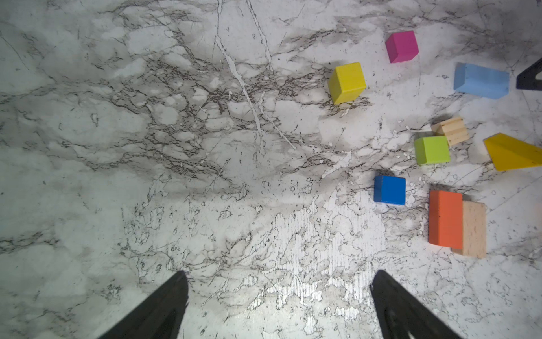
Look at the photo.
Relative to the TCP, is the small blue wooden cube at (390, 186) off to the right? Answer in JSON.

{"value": true}

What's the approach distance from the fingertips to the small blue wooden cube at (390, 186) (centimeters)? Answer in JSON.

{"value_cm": 12.8}

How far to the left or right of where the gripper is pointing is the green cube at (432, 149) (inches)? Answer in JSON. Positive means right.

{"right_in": 7.4}

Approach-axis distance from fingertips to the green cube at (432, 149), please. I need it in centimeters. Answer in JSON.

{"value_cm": 15.3}

